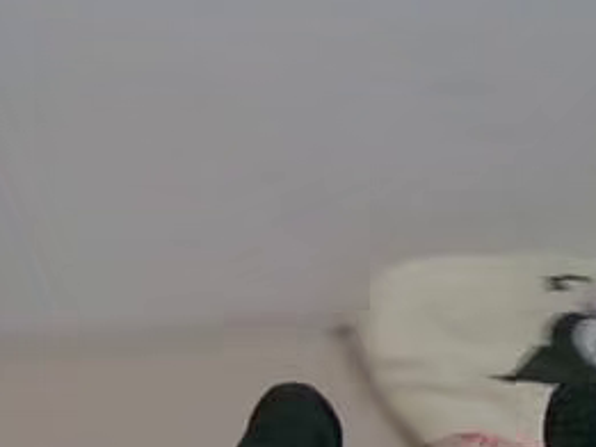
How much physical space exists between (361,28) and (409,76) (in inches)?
2.53

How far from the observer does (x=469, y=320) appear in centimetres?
84.2

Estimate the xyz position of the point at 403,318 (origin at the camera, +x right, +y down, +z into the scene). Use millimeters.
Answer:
(97, 87, 851)

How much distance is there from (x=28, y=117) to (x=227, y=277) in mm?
232

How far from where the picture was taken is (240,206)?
88.0 cm

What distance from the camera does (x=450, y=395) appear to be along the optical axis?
760mm

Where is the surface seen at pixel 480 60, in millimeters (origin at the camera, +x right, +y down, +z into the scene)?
(171, -152, 870)

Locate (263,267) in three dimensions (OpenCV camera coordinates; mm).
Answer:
(-32, 44, 912)

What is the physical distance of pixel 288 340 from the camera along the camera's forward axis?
0.917m

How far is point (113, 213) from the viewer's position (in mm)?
860

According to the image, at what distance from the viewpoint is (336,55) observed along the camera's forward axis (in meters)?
0.843

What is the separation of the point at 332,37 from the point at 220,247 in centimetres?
22.2

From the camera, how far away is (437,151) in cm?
89.8

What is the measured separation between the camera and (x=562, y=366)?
79.5cm

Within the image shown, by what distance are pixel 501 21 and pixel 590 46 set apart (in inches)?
3.84

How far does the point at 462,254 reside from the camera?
942 millimetres
